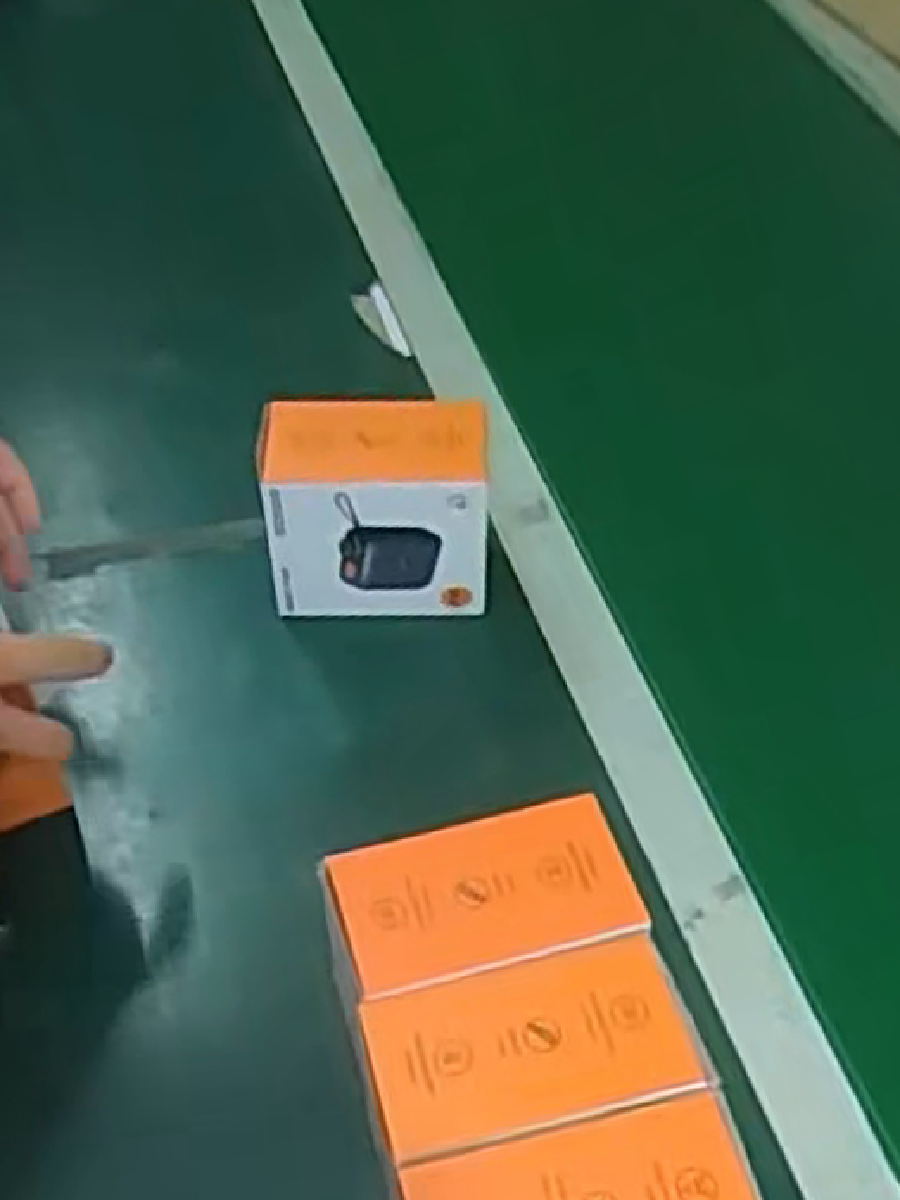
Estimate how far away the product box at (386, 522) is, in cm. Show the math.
Endpoints: (261, 508), (488, 508)
Physical size ≈ 11.9 cm
Size in the image = 488 - 261 = 227 px
Focal length ≈ 1390 px
Depth = focal length · physical size / size in the image = 1390 · 11.9 / 227 = 72.9 cm
